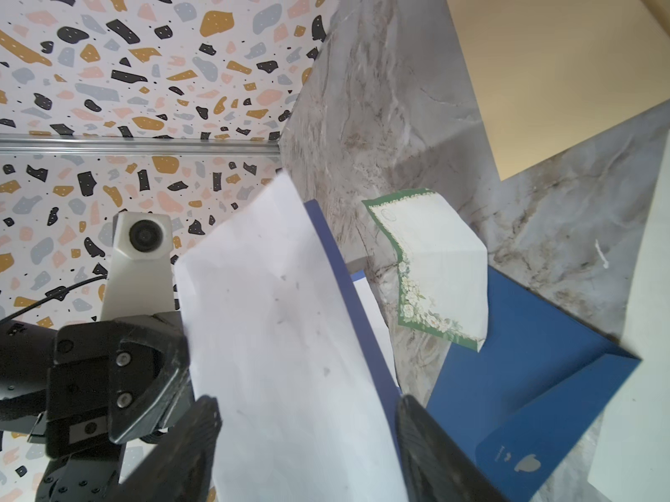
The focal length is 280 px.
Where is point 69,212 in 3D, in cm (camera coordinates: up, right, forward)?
(8.8, -64.5, 61.9)

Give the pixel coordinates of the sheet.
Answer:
(281, 338)

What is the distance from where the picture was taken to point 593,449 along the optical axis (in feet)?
0.71

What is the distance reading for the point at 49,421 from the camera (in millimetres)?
141

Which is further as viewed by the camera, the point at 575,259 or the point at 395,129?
the point at 395,129

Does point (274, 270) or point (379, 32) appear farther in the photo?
point (379, 32)

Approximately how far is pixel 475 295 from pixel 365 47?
33.5 centimetres

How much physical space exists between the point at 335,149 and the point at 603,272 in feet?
1.27

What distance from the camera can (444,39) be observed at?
0.28 m

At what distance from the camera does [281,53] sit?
53.3 centimetres

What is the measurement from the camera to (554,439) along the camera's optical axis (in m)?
0.23

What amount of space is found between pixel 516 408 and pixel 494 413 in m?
0.03

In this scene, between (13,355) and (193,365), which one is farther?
(13,355)

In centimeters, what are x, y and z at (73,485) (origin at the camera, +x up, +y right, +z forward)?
(-18.0, -21.4, 21.1)

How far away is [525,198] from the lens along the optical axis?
0.775 ft

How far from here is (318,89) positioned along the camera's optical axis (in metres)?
0.54

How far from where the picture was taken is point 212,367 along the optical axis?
12.0cm

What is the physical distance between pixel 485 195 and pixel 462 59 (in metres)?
0.12
